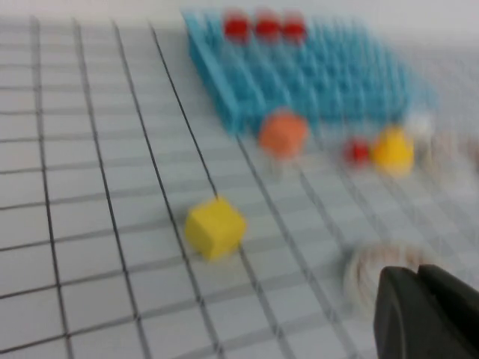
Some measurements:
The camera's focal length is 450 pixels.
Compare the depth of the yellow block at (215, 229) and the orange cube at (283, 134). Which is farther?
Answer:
The orange cube.
